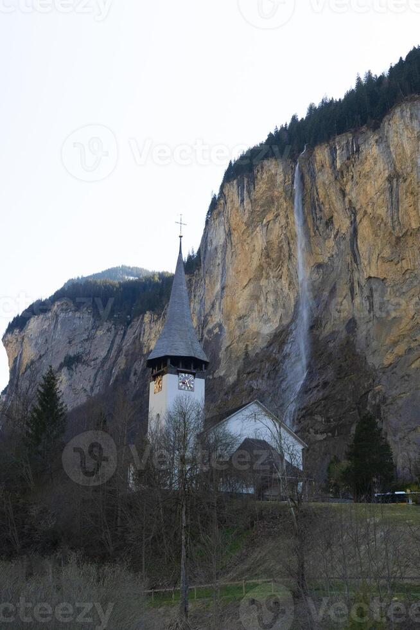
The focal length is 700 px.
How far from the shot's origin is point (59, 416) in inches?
1891

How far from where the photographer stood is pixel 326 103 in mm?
78938

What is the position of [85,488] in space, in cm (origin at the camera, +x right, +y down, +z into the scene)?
(-671, 933, 3759)

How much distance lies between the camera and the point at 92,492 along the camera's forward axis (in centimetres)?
3706

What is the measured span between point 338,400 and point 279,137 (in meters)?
35.7

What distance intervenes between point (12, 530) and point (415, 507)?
19.9m

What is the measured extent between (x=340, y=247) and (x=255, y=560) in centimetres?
3631

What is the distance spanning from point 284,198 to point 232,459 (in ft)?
118

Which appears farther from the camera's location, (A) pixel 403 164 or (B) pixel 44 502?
(A) pixel 403 164

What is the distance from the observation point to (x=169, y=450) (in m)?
35.1

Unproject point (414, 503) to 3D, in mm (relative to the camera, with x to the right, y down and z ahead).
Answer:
(9814, 9013, 33594)

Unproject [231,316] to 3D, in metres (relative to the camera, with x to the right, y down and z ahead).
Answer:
(2.18, 0.16, 71.00)

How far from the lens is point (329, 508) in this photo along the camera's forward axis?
26.6 meters

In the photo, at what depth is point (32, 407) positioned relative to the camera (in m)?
49.4

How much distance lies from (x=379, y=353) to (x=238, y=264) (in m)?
24.6

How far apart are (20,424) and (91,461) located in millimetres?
8687

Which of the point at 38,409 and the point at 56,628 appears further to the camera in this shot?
the point at 38,409

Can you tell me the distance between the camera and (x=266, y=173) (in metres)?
71.6

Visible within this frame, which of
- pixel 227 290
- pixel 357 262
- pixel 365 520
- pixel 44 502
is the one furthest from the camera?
pixel 227 290

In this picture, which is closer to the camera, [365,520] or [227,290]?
[365,520]

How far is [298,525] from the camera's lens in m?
22.4

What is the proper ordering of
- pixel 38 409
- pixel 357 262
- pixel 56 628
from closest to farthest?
1. pixel 56 628
2. pixel 38 409
3. pixel 357 262

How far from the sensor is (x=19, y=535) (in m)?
36.1
